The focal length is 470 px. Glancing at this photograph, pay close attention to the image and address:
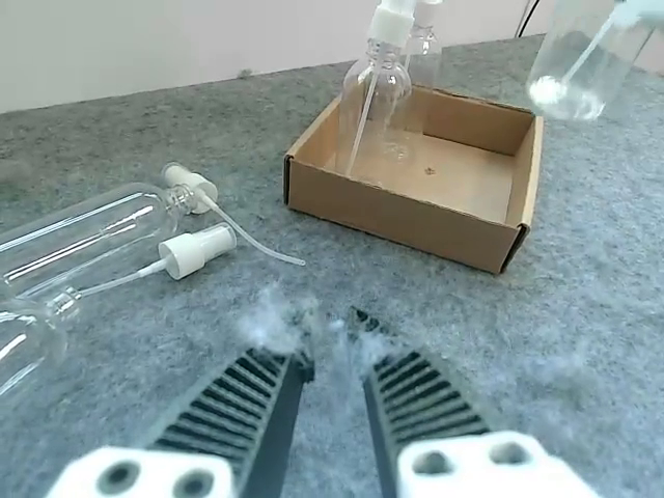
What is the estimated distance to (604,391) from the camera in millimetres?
238

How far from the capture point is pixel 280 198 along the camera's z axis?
1.097 ft

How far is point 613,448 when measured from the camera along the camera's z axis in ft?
0.706

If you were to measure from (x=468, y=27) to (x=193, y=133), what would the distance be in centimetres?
38.8

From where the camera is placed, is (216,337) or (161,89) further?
(161,89)

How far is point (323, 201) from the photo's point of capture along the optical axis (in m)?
0.308

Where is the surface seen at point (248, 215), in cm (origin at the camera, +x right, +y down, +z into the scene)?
(-5.7, -2.3, 31.9)

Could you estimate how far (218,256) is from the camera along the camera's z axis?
28.7 centimetres

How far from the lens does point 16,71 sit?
378mm

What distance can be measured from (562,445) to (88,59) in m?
0.441

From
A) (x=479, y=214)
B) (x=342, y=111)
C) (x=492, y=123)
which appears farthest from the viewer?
(x=492, y=123)

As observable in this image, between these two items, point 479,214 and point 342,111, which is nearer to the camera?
point 342,111

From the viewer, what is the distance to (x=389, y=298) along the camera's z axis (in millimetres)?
272

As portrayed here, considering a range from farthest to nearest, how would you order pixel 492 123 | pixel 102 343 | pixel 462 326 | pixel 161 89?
pixel 161 89, pixel 492 123, pixel 462 326, pixel 102 343

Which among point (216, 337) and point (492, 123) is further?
point (492, 123)

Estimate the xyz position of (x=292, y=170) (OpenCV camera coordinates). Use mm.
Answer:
(-26, -50, 302)

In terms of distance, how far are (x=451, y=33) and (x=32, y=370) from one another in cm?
55.9

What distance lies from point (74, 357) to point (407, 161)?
0.887ft

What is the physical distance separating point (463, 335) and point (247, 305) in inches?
4.74

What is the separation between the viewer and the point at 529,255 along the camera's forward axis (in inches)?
12.16

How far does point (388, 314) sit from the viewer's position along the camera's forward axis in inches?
10.36

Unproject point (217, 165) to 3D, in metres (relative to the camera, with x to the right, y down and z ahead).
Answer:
(-0.088, -0.064, 0.359)

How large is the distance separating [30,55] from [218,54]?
0.157m
